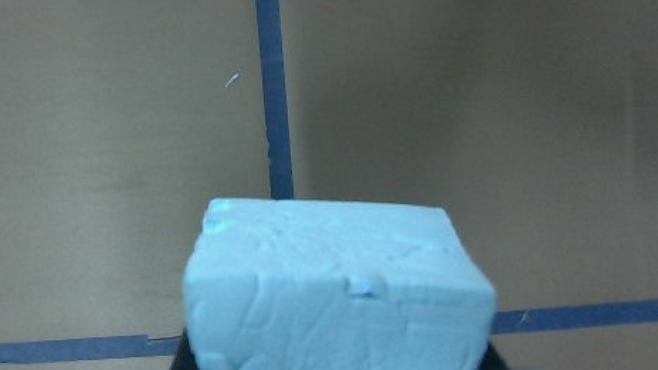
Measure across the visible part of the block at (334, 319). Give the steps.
Physical size ≈ 5.7 cm
Edges: (187, 319), (491, 319)
Size in pixels = 491 − 187 = 304 px
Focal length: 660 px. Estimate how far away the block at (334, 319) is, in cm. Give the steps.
Distance = focal length × physical size / size in pixels = 660 × 5.7 / 304 = 12.4 cm
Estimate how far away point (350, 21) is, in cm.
27.8
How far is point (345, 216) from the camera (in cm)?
15.2
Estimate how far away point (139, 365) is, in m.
0.29
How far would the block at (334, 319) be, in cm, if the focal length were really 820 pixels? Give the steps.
Distance = focal length × physical size / size in pixels = 820 × 5.7 / 304 = 15.4 cm
